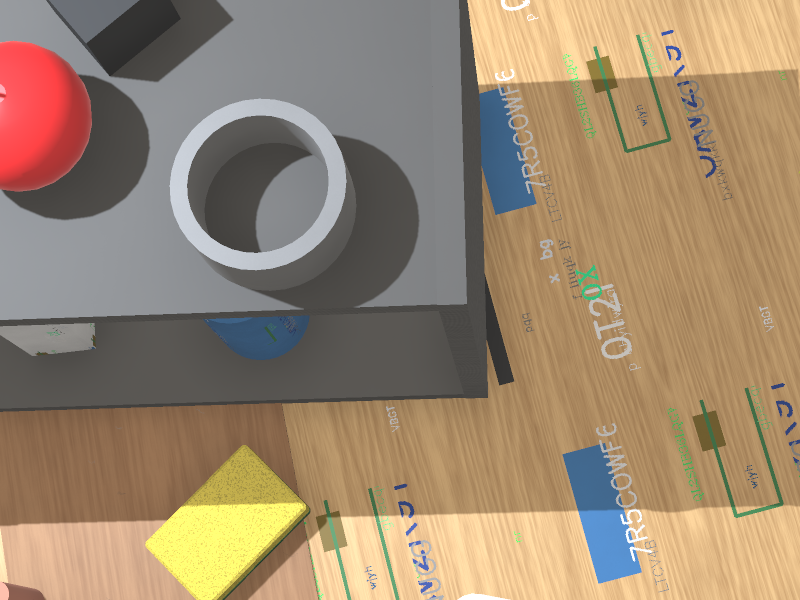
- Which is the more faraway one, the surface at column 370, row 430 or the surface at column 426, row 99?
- the surface at column 370, row 430
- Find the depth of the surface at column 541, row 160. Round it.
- 130 centimeters
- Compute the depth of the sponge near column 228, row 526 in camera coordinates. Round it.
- 123 centimeters
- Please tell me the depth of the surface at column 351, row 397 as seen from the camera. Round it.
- 125 centimeters
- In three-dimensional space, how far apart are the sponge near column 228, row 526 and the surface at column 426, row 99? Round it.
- 38 centimeters
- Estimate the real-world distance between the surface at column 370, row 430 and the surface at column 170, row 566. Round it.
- 17 centimeters
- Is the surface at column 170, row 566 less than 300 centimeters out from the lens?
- yes
